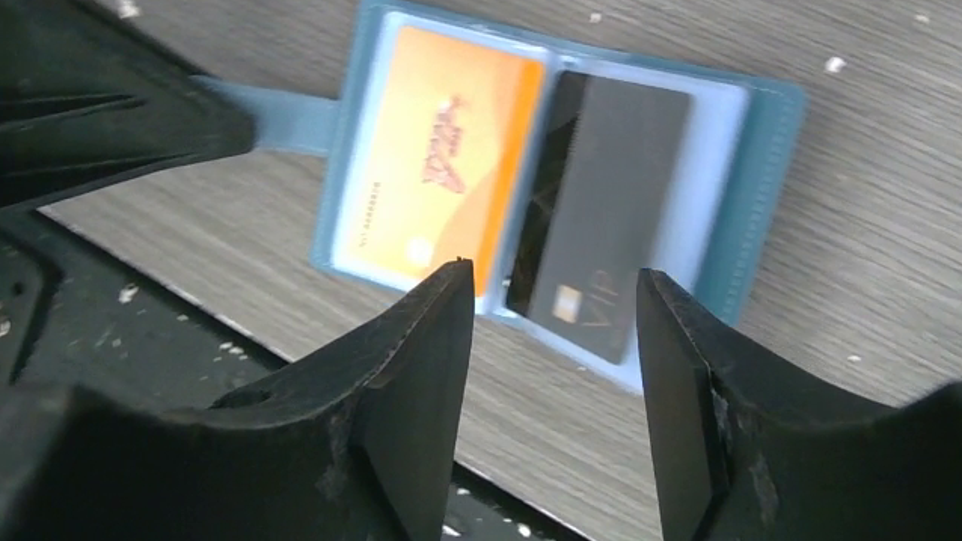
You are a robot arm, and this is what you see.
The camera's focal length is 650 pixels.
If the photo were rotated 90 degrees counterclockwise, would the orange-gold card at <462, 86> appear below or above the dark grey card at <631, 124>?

Below

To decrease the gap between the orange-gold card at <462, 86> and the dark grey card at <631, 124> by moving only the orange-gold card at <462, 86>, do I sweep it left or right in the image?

Right

